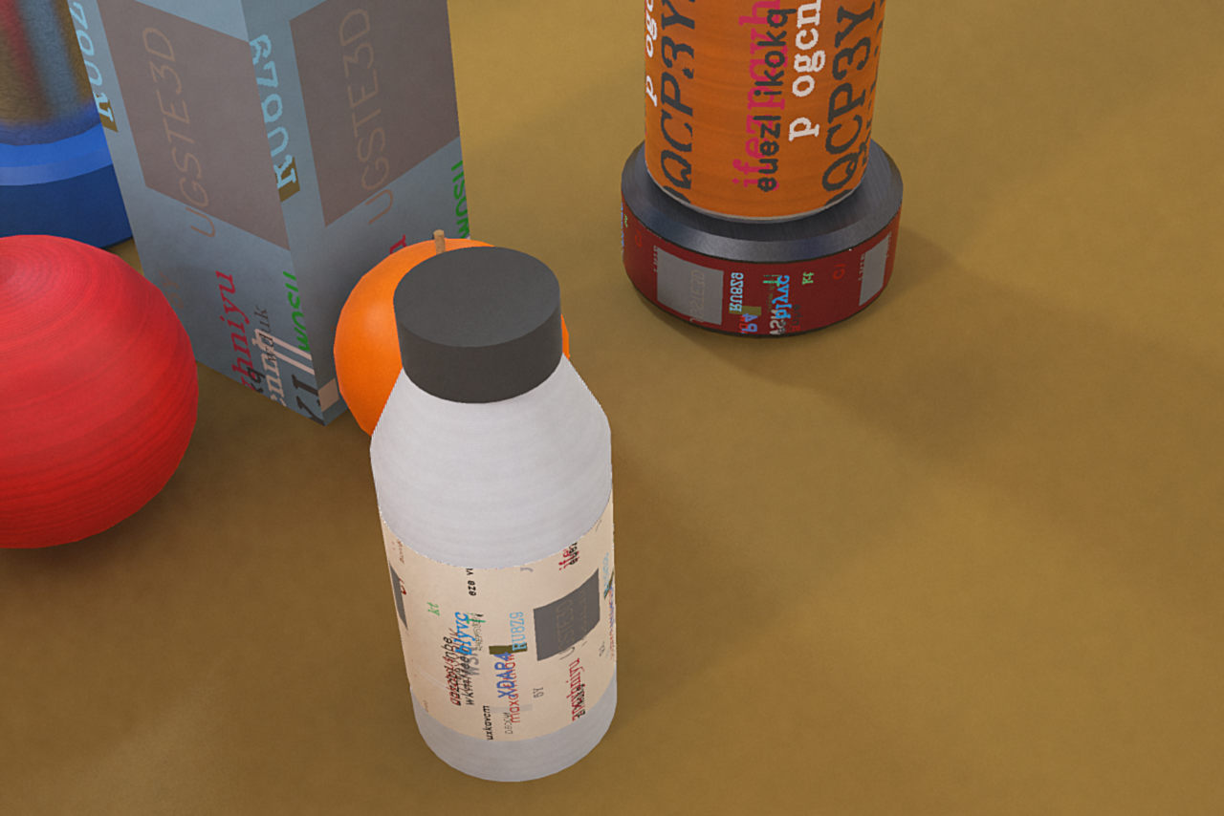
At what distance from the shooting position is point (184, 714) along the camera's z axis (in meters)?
0.34

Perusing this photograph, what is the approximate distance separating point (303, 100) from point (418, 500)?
129 millimetres

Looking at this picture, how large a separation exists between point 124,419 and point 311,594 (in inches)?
2.45

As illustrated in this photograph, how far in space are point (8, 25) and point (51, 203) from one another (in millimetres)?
54

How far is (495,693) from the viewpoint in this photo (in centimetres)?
30.3

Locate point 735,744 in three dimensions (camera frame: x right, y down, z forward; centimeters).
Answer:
(2.8, 7.5, 33.0)

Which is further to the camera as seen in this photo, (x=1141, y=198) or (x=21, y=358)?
(x=1141, y=198)

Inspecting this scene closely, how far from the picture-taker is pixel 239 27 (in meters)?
0.33

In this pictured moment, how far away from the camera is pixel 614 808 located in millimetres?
319

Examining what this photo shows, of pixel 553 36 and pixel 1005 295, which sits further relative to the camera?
pixel 553 36

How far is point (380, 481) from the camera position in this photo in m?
0.28

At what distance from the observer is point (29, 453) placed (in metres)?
0.34

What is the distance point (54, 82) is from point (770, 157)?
22.2 cm

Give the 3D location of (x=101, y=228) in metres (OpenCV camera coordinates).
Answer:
(-0.162, -0.057, 0.470)

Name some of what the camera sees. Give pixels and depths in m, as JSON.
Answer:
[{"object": "bottle", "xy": [497, 519], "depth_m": 0.271}]

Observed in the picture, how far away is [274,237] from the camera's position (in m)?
0.37

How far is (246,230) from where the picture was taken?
379mm

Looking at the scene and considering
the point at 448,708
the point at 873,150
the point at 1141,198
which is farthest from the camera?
the point at 1141,198
